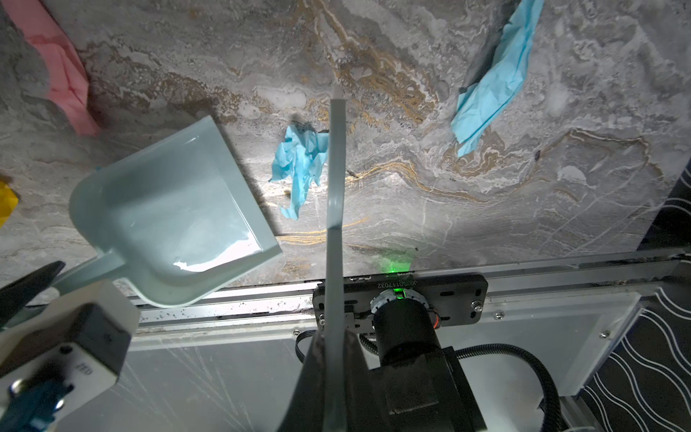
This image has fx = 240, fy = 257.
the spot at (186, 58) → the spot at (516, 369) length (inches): 20.7
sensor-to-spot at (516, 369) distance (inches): 13.9
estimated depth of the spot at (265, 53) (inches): 7.0
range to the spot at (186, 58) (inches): 7.1
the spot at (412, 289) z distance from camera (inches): 11.1
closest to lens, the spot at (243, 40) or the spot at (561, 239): spot at (243, 40)
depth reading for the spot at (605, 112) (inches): 7.7
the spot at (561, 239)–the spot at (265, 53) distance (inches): 12.9
